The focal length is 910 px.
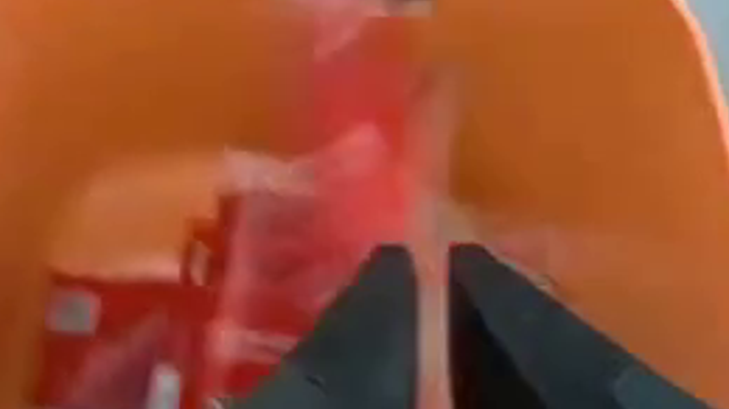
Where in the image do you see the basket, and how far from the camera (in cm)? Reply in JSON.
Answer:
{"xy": [640, 119], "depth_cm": 24.4}

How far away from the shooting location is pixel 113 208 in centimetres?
30.8

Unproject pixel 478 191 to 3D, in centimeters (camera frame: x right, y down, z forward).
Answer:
(3.8, -0.5, 30.8)

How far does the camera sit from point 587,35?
258 millimetres

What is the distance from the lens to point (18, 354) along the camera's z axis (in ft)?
0.869

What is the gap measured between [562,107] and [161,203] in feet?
0.457

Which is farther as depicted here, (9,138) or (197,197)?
(197,197)

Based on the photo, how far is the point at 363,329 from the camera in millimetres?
81

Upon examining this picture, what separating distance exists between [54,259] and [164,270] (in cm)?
3.5

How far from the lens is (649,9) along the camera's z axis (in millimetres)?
249

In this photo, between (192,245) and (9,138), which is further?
(192,245)

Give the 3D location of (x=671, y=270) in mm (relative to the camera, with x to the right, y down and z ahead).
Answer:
(74, 15, 221)

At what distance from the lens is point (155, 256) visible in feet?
0.994

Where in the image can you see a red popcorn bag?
(360, 161)

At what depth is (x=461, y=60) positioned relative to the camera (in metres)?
0.286

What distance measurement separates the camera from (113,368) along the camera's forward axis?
27.2 cm

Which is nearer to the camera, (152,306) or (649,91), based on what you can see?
(649,91)

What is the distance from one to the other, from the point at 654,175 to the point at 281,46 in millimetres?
124
